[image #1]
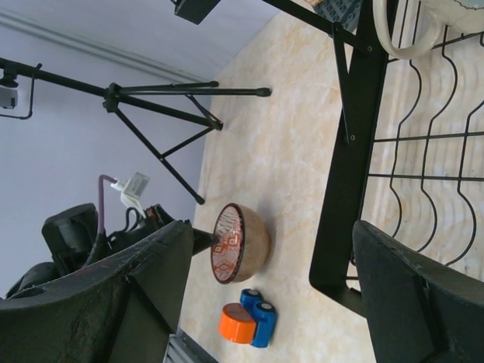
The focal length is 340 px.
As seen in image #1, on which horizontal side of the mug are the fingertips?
left

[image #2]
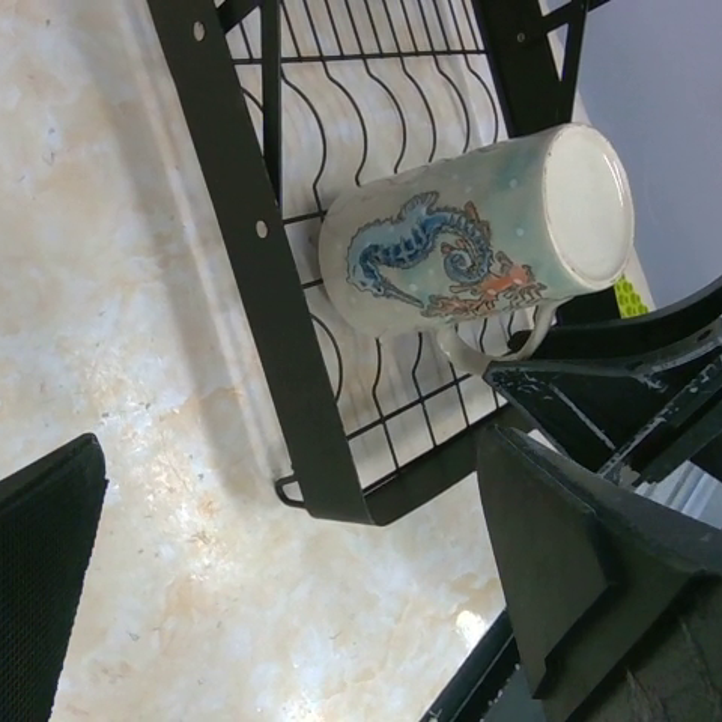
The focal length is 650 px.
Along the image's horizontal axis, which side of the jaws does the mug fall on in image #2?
right

